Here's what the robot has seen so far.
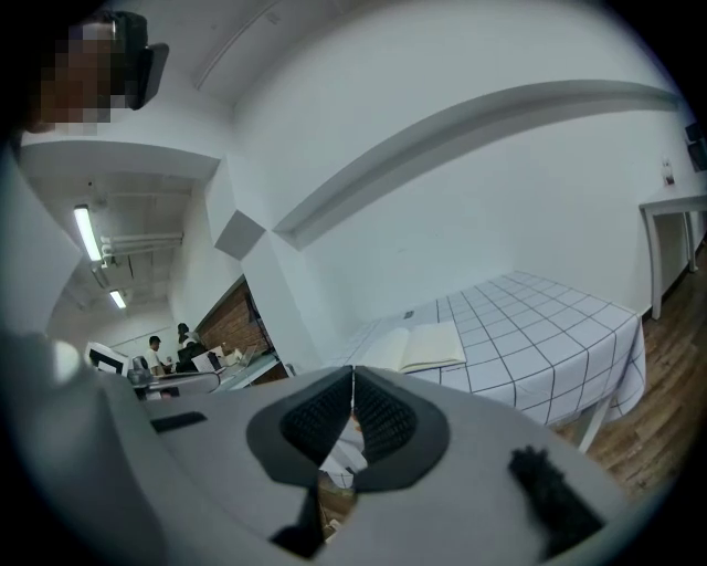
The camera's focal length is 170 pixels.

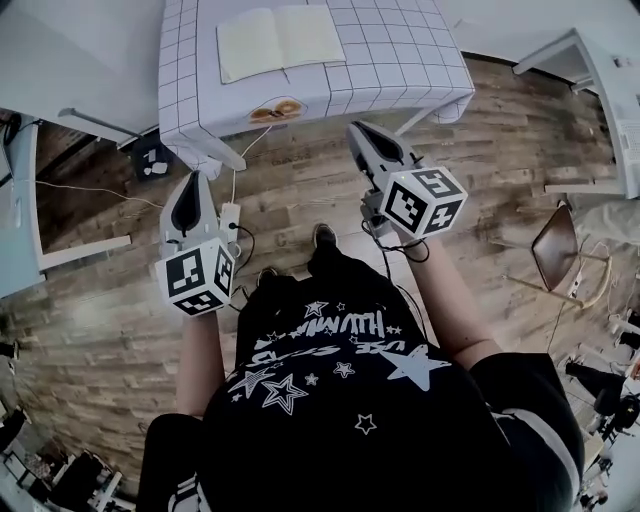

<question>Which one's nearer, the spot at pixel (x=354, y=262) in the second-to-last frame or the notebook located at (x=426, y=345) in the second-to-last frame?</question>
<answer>The notebook located at (x=426, y=345) in the second-to-last frame is closest.</answer>
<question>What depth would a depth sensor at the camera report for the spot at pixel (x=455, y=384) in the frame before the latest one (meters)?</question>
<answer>I'd estimate 0.238 m.</answer>
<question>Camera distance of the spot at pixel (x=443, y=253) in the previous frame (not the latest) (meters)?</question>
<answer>0.698 m from the camera.</answer>
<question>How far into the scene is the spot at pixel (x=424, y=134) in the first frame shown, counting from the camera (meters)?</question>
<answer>Close to 0.564 m.</answer>
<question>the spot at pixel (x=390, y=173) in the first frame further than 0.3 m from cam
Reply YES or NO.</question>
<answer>YES</answer>
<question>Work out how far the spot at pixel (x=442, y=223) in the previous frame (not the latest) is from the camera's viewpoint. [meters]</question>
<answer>0.673 m, roughly.</answer>
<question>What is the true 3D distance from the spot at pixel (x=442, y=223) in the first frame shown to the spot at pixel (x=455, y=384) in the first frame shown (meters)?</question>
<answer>My estimate is 0.657 m.</answer>
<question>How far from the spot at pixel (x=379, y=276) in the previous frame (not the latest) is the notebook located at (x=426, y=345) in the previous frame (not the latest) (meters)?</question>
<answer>Approximately 0.498 m.</answer>
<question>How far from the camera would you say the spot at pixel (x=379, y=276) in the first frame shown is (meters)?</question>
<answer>It's about 0.843 m away.</answer>
